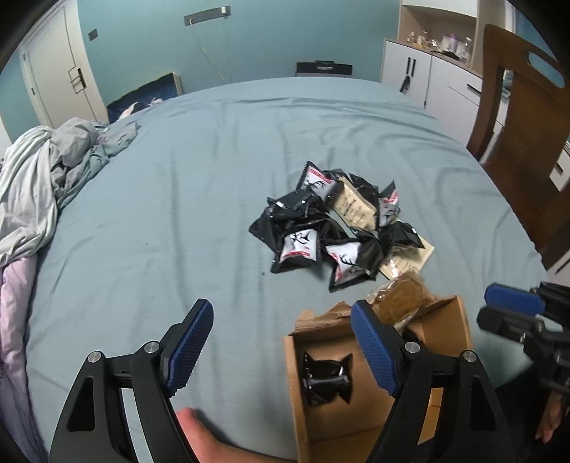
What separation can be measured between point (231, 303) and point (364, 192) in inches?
9.16

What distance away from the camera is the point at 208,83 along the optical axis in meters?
1.317

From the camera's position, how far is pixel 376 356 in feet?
0.255

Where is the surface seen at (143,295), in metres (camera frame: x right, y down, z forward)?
(-0.188, 0.071, 0.249)

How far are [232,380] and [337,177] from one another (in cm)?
29.8

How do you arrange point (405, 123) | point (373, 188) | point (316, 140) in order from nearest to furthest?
point (373, 188) < point (316, 140) < point (405, 123)

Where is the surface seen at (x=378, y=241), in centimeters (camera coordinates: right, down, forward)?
(11.1, -0.2, 24.0)

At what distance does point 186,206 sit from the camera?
332 millimetres

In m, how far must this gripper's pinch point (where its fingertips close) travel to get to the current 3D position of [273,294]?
0.125

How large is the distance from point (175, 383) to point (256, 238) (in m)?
0.239

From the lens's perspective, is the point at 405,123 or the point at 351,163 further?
the point at 405,123

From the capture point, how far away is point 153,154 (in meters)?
0.440

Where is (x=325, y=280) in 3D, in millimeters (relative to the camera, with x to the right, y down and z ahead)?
(51, 44, 260)

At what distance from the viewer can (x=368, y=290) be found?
250 millimetres

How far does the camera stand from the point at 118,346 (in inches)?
8.18

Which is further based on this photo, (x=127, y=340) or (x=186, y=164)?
(x=186, y=164)

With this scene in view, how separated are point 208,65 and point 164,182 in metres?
1.508

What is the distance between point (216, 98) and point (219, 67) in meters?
1.048

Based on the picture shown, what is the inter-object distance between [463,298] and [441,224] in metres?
0.130

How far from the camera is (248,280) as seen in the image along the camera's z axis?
10.29 inches

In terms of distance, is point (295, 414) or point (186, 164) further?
point (186, 164)

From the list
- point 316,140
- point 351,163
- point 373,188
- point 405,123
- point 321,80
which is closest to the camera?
point 373,188

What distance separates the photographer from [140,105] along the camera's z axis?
3.655 feet

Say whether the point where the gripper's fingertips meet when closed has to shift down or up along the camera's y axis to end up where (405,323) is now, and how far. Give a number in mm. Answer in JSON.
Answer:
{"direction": "down", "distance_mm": 35}

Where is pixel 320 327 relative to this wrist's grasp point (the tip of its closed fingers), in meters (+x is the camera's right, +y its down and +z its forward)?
(0.029, 0.030, 0.029)

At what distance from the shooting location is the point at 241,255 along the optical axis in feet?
0.921

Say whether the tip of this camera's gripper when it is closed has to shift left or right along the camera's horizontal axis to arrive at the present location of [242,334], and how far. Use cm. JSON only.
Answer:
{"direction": "left", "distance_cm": 4.5}
